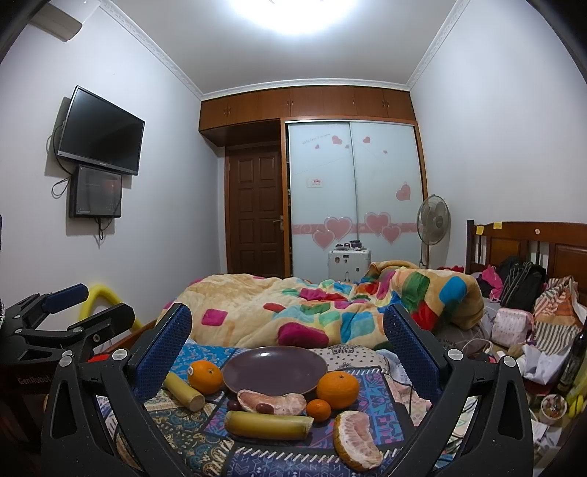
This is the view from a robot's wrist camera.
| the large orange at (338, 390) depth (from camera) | 27 centimeters. |
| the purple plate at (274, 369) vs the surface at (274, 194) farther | The surface at (274, 194). |
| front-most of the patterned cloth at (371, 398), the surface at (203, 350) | The patterned cloth at (371, 398). |
